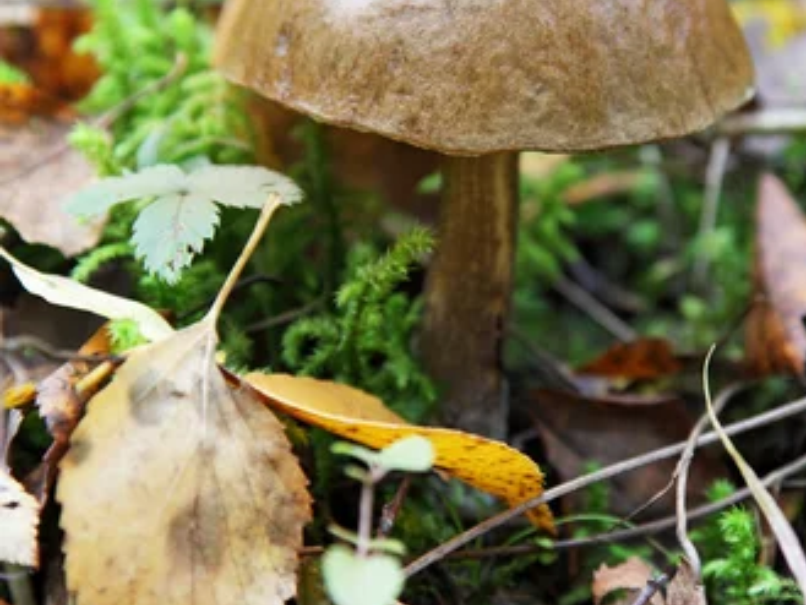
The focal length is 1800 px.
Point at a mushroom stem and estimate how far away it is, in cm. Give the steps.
Location: (471, 290)
Opposite edges: (466, 427), (478, 157)
Apparent size = sqrt((478 - 466)**2 + (427 - 157)**2) = 270 px
Actual size ~ 4.0 cm
Distance from the camera = focal length * actual size / apparent size = 1800 * 4.0 / 270 = 26.7 cm
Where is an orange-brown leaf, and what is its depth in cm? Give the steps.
Location: (393, 427)
Opposite edges: (248, 375), (549, 510)
Apparent size = sqrt((549 - 248)**2 + (510 - 375)**2) = 330 px
Actual size ~ 4.2 cm
Distance from the camera = focal length * actual size / apparent size = 1800 * 4.2 / 330 = 22.9 cm
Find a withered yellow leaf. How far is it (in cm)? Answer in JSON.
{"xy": [180, 508], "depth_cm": 20.8}
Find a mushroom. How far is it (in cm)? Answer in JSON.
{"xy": [486, 47], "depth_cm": 21.9}
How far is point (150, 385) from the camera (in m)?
0.215
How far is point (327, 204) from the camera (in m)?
0.274
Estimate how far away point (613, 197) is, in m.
0.341
